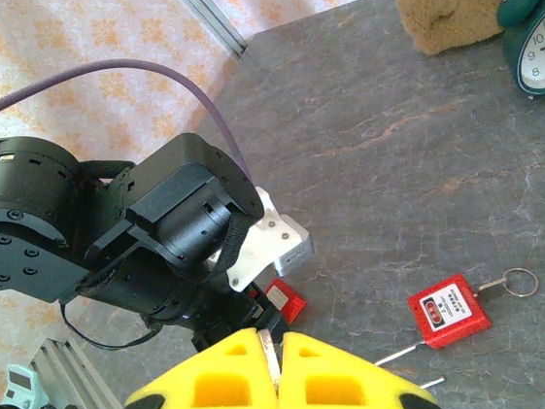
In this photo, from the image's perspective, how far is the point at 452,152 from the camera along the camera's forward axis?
36.3cm

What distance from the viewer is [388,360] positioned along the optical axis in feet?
0.981

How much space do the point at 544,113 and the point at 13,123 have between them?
0.737 m

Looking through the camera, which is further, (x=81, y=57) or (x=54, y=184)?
(x=81, y=57)

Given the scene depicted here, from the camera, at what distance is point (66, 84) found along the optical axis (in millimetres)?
677

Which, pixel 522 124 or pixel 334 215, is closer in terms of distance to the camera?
pixel 522 124

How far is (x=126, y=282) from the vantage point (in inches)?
9.26

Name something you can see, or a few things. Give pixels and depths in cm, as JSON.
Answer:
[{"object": "key", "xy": [269, 355], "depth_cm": 7.9}]

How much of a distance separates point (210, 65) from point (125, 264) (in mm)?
722

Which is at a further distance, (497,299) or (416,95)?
(416,95)

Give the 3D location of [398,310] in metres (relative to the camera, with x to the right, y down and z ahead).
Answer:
(0.106, 0.089, 0.315)

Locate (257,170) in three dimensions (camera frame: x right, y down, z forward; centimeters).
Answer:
(-2.1, -4.9, 55.4)

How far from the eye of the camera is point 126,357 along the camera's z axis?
520 mm

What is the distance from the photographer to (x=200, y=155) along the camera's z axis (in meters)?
0.215

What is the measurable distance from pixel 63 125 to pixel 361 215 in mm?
569

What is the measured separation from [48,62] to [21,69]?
42mm

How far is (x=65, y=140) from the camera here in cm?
68.7

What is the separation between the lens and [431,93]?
1.372 feet
